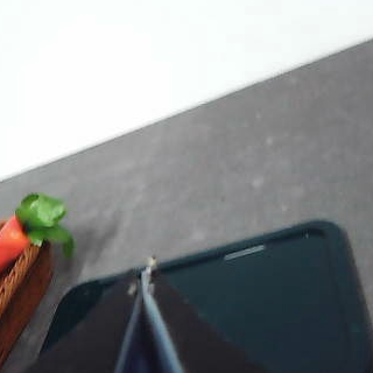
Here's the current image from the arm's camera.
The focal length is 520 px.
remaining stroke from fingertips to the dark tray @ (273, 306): 22 cm.
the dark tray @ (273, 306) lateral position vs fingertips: Right 10 cm.
